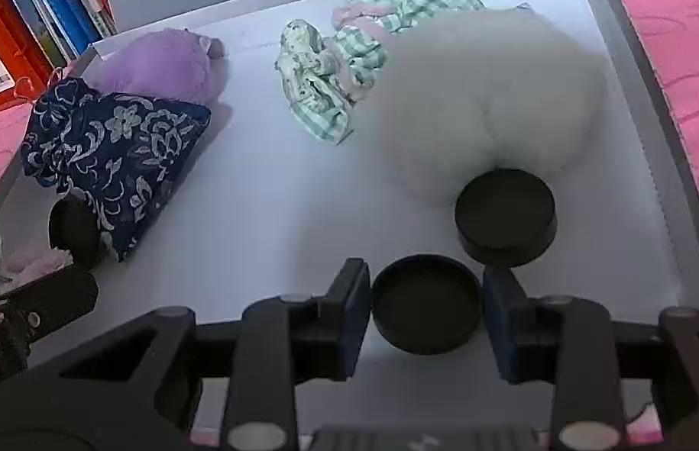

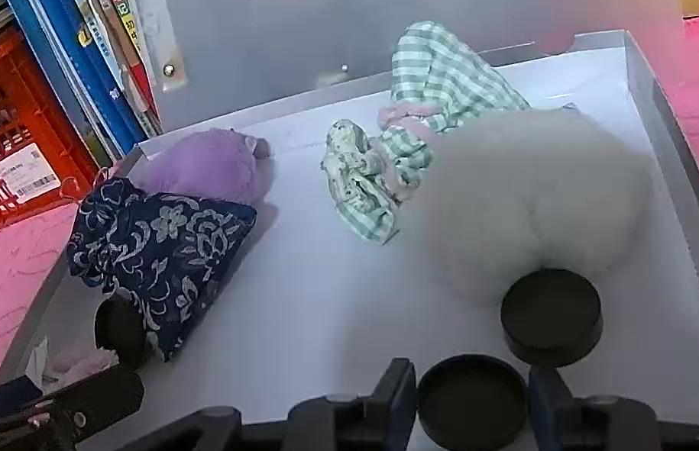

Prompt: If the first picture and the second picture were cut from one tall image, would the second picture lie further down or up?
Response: up

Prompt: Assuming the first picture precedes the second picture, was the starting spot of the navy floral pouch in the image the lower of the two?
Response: no

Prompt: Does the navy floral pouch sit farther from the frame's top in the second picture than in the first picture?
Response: yes

